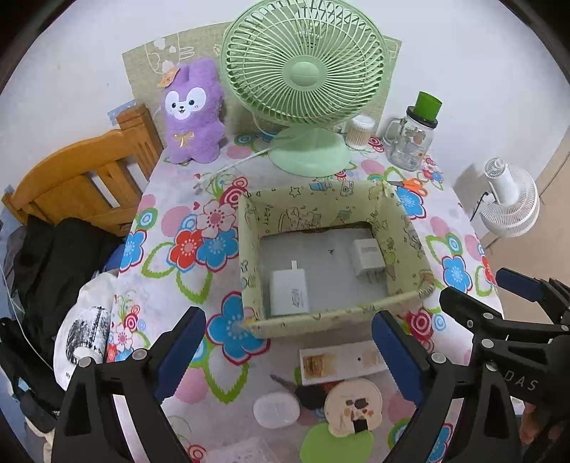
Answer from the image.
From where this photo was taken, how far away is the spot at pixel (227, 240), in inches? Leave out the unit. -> 12.8
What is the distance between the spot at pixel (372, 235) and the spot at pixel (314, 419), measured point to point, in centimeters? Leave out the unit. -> 27.8
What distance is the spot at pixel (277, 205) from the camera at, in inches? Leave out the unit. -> 10.3
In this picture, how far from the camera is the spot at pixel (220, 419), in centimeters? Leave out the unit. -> 20.1
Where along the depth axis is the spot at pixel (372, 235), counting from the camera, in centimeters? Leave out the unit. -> 32.6
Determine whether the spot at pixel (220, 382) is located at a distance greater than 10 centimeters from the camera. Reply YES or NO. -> YES
